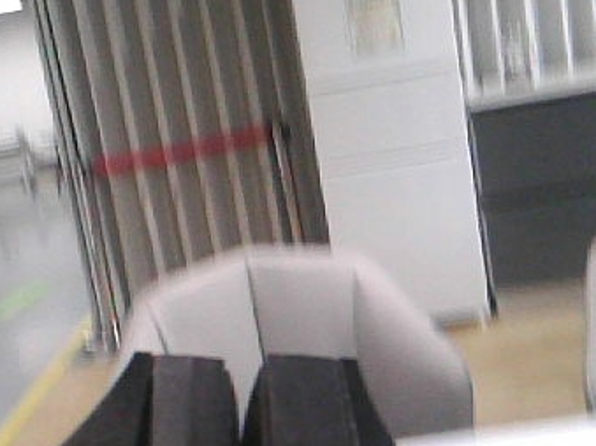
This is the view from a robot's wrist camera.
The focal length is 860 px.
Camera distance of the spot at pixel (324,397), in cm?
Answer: 10.5 cm
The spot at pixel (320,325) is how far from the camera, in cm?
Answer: 121.0 cm
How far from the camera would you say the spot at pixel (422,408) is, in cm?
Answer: 114.1 cm
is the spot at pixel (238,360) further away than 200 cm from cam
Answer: No
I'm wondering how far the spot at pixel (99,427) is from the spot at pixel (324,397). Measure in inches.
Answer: 1.1 in
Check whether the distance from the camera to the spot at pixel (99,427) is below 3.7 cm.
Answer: No
